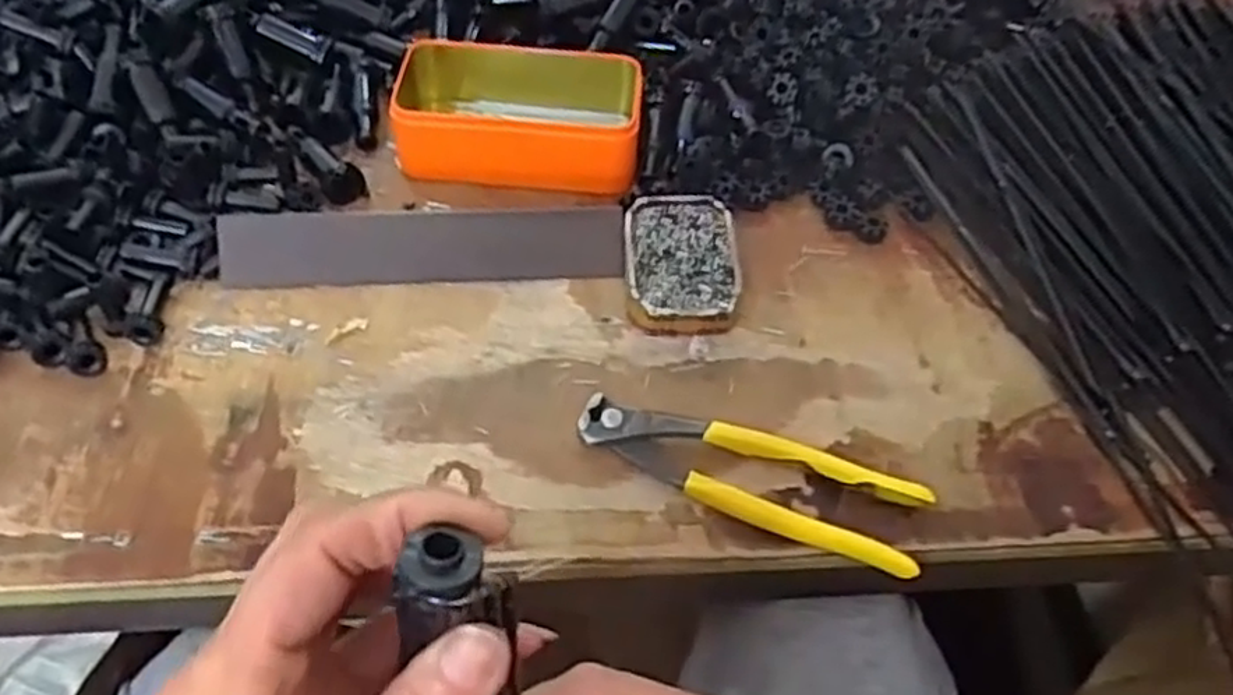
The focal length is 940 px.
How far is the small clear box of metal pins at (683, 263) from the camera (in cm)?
52.3
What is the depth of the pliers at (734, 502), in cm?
44.9
